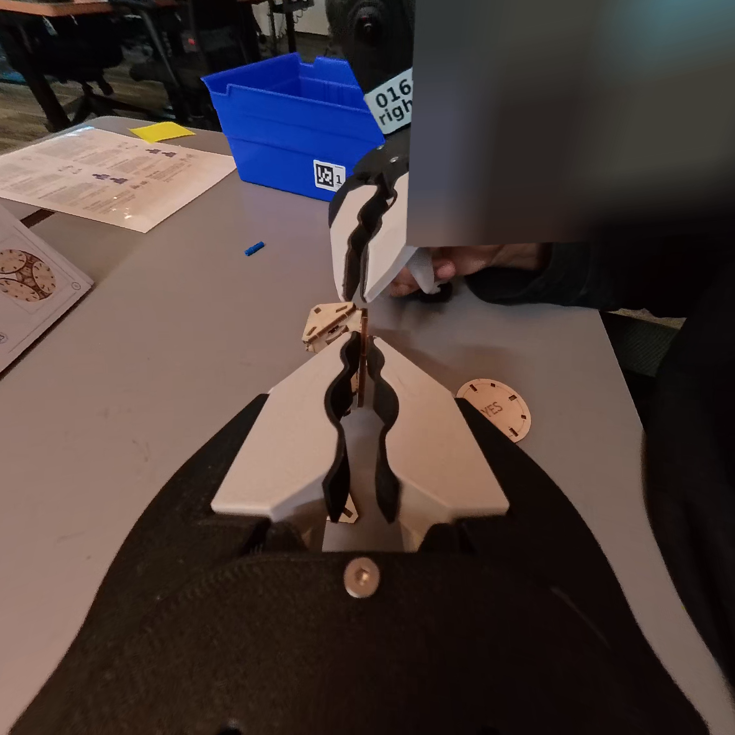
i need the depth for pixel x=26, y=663 roughly 13 centimeters
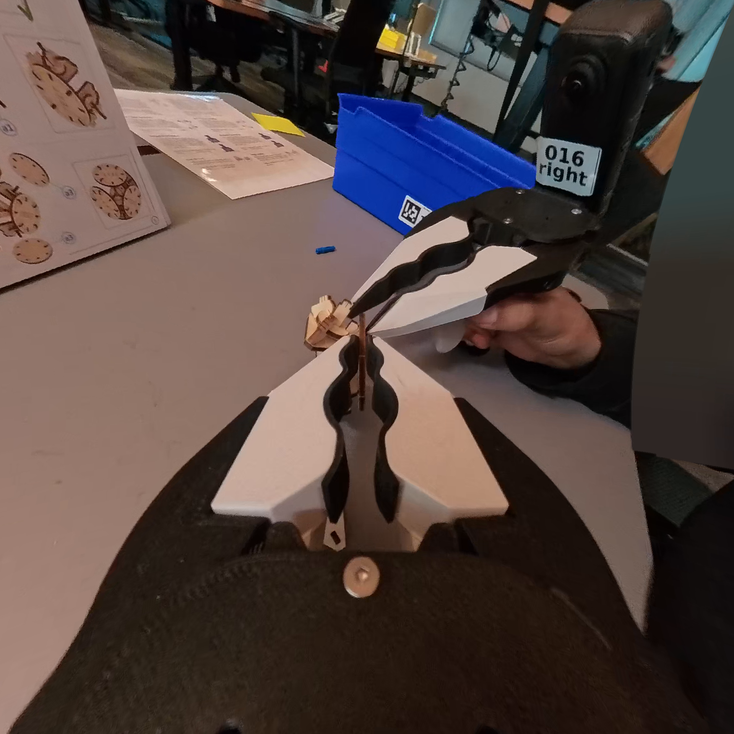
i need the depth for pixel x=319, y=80 roughly 196 centimeters
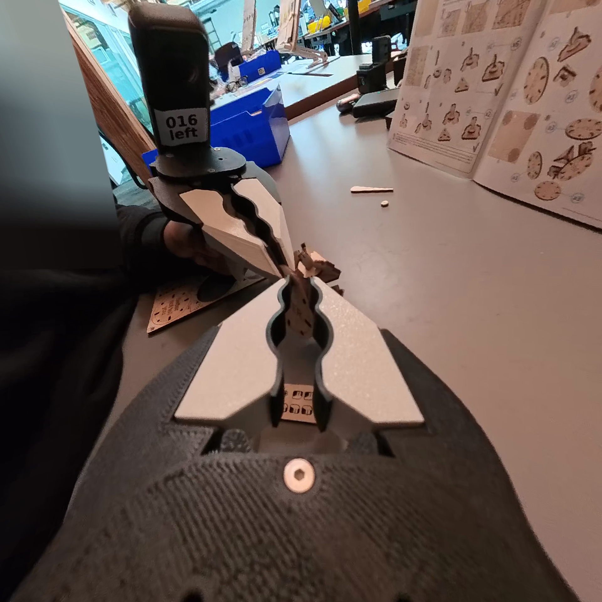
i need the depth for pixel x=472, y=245 roughly 23 centimeters
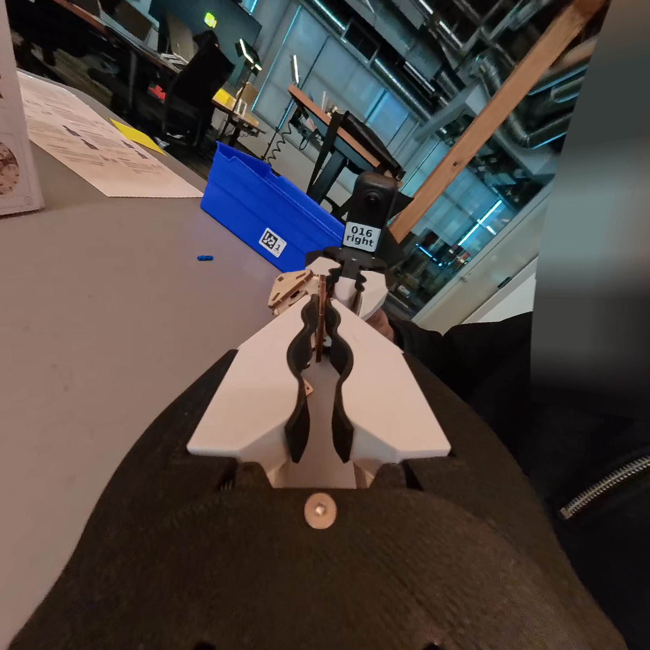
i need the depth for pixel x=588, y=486 roughly 19 centimeters
